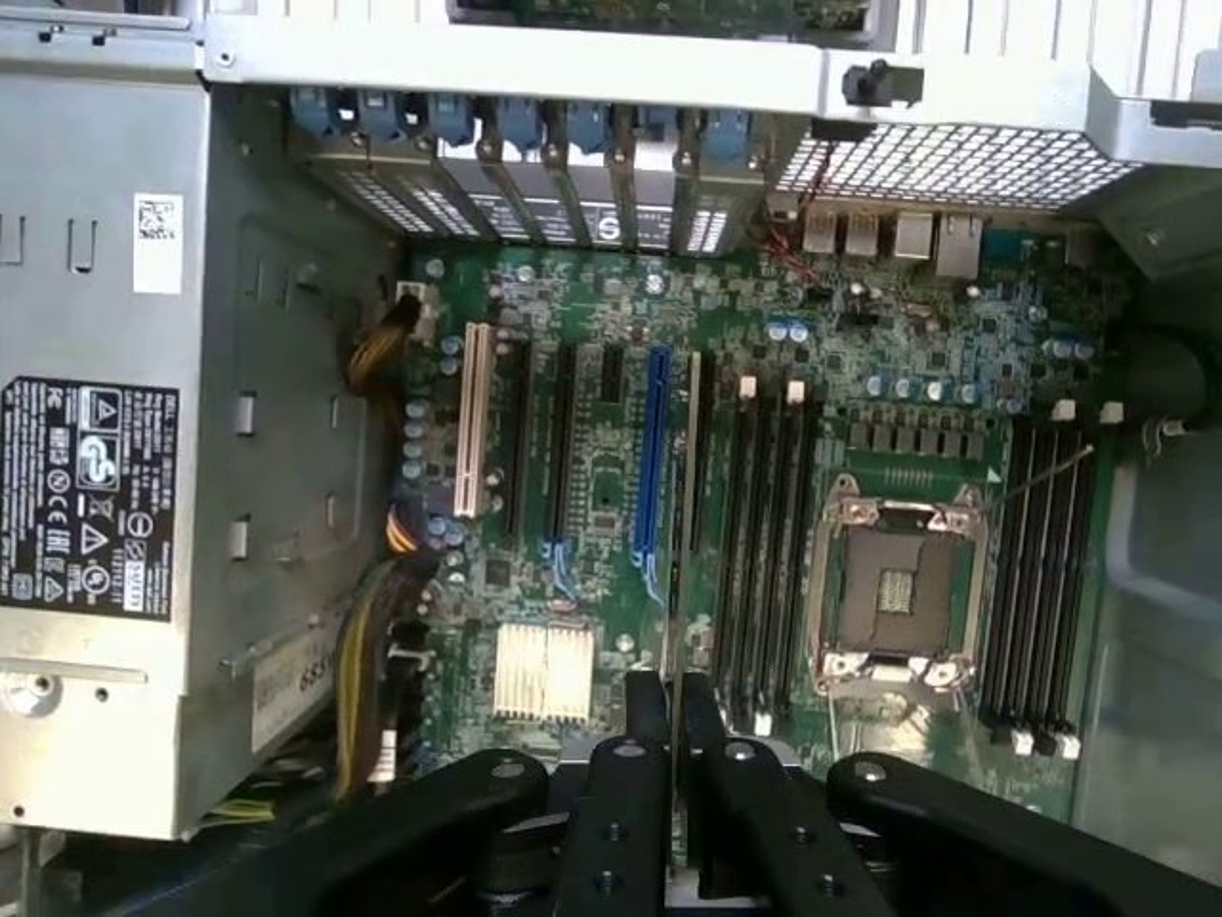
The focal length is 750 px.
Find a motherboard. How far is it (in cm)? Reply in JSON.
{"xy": [808, 476], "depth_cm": 33.4}
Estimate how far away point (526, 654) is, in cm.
34.4
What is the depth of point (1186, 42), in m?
0.338
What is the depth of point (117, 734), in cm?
20.8
